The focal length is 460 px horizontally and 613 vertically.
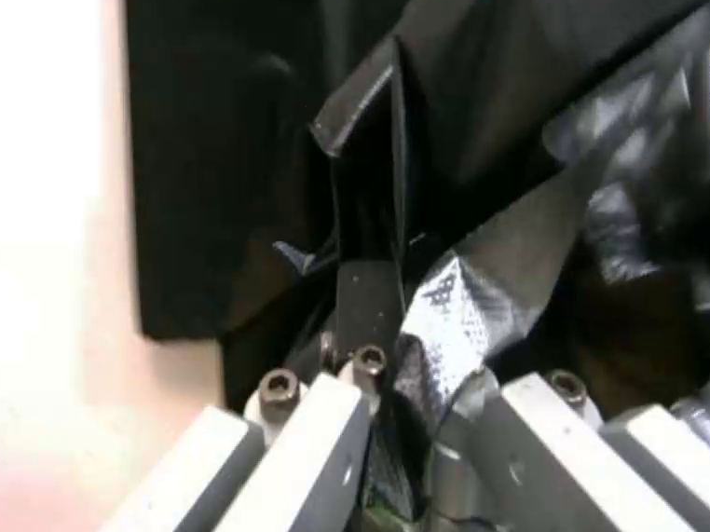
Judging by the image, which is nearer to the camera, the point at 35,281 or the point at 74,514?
the point at 35,281

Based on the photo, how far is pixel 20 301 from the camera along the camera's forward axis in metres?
0.33

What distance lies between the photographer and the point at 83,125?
292mm

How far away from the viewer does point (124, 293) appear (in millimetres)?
362

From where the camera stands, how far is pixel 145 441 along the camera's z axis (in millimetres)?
448

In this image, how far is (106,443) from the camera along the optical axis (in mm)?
428

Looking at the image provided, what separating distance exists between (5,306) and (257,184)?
20.0 centimetres

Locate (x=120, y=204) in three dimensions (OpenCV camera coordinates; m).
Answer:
(-0.171, -0.034, 0.328)

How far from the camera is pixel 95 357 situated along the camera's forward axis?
379 millimetres

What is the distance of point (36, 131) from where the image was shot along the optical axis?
28.2 centimetres

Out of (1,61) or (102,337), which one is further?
(102,337)

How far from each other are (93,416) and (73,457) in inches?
1.70

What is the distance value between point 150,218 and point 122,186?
1.15 inches

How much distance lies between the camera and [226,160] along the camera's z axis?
12.06 inches

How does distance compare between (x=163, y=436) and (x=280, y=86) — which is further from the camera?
(x=163, y=436)

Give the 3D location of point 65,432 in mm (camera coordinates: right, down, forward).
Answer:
(-260, 112, 403)

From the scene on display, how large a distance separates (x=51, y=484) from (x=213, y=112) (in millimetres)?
329

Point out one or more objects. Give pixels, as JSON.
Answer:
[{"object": "film", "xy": [483, 183]}]
